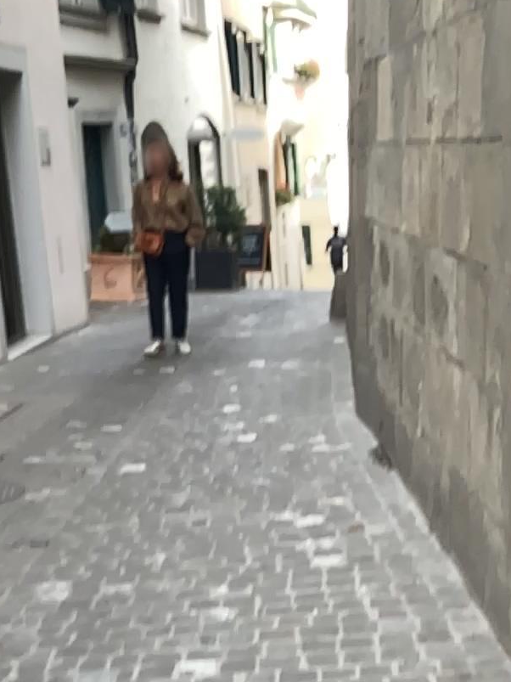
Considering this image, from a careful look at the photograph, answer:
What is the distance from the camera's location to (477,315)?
13.1ft

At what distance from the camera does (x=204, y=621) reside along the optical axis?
4.18 metres

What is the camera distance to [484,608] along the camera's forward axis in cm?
401

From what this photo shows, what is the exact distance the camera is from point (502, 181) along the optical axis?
3.61 metres

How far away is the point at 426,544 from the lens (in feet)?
15.6
